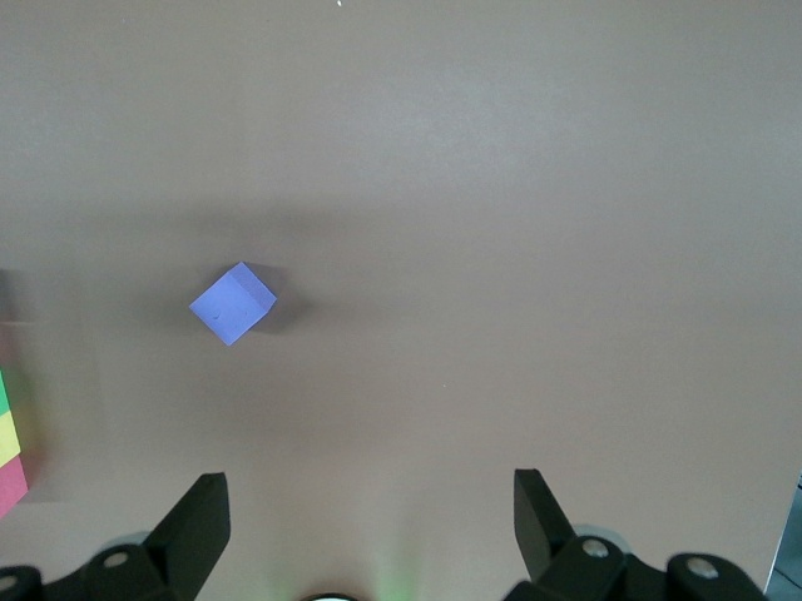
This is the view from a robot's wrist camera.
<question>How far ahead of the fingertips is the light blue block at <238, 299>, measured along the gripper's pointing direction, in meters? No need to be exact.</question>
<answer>0.36</answer>
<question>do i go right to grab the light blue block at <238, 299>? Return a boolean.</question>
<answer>false</answer>
